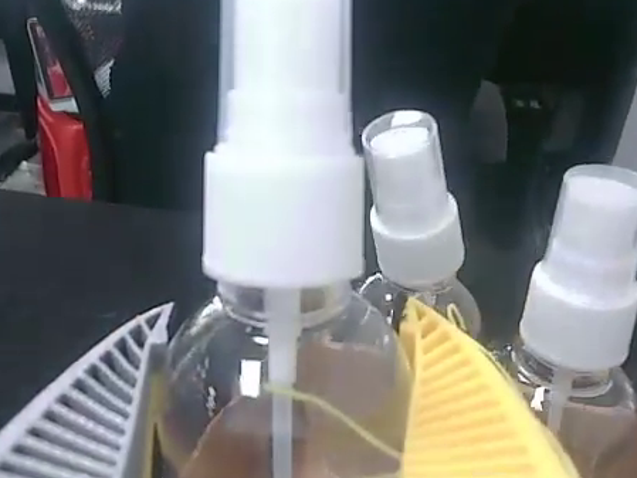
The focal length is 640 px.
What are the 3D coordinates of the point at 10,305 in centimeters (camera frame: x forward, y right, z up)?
(35.0, -17.1, -3.7)

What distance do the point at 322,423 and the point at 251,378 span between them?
0.013 m

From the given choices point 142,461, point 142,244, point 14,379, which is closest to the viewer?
point 142,461

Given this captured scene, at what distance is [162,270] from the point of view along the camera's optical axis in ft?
1.273

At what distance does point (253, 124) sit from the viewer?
3.81 inches

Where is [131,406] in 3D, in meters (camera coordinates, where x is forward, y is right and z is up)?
(0.096, -0.028, -0.025)

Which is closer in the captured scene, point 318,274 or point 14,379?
point 318,274

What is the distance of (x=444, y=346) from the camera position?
0.114 m

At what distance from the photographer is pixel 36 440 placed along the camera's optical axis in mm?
87

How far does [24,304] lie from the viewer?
352mm

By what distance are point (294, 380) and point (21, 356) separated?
10.34 inches

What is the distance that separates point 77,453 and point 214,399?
0.93 inches

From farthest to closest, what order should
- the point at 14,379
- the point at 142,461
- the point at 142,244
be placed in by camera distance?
the point at 142,244 > the point at 14,379 > the point at 142,461

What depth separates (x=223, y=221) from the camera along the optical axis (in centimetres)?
10.0

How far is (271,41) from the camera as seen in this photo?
0.311 ft

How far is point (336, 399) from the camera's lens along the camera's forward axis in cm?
10.3

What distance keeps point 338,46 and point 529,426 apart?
62 mm

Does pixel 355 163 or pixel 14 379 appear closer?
pixel 355 163

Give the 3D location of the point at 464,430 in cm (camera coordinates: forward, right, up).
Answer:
(9.6, 2.1, -2.8)

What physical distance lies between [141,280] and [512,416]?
311mm

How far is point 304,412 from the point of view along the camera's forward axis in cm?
10.1

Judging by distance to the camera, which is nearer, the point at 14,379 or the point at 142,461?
the point at 142,461

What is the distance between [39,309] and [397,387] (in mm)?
292
